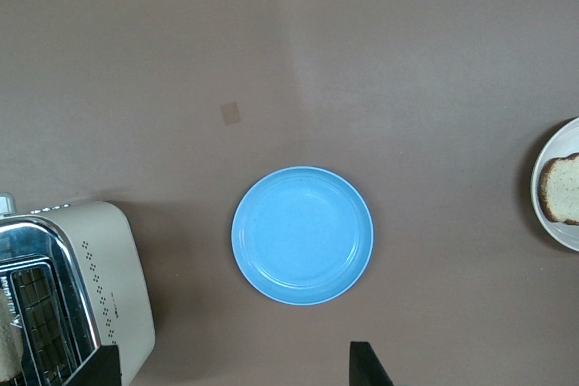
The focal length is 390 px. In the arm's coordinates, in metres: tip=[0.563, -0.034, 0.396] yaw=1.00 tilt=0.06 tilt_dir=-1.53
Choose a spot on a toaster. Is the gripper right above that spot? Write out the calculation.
Toaster: at (115, 281)
Going straight down, the gripper lands at: (267, 215)
Gap right in the picture ≈ -0.186 m
Gap up in the picture ≈ -0.065 m
Picture right, in the arm's axes = (cos(yaw), sin(yaw)) = (cos(1.00), sin(1.00)) = (0.540, 0.841)
Picture up, in the arm's axes = (-sin(yaw), cos(yaw)) = (-0.841, 0.540)
Move = gap right × picture right + gap up × picture up = -0.186 × (0.540, 0.841) + (-0.065) × (-0.841, 0.540) = (-0.046, -0.192) m
Target = tip + move = (0.563, -0.034) + (-0.046, -0.192) = (0.517, -0.226) m
Distance to move = √((-0.046)² + (-0.192)²) = 0.197 m
Lined up (within 0.02 m)? 0.197 ≥ 0.02, so no
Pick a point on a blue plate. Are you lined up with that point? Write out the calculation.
Blue plate: at (303, 235)
Going straight down, the gripper lands at: (267, 215)
Gap right in the picture ≈ 0.051 m
Gap up in the picture ≈ -0.031 m
Picture right, in the arm's axes = (cos(yaw), sin(yaw)) = (cos(1.00), sin(1.00)) = (0.540, 0.841)
Picture up, in the arm's axes = (-sin(yaw), cos(yaw)) = (-0.841, 0.540)
Move = gap right × picture right + gap up × picture up = 0.051 × (0.540, 0.841) + (-0.031) × (-0.841, 0.540) = (0.054, 0.026) m
Target = tip + move = (0.563, -0.034) + (0.054, 0.026) = (0.617, -0.008) m
Distance to move = √(0.054² + 0.026²) = 0.060 m
Lined up (within 0.02 m)? 0.060 ≥ 0.02, so no
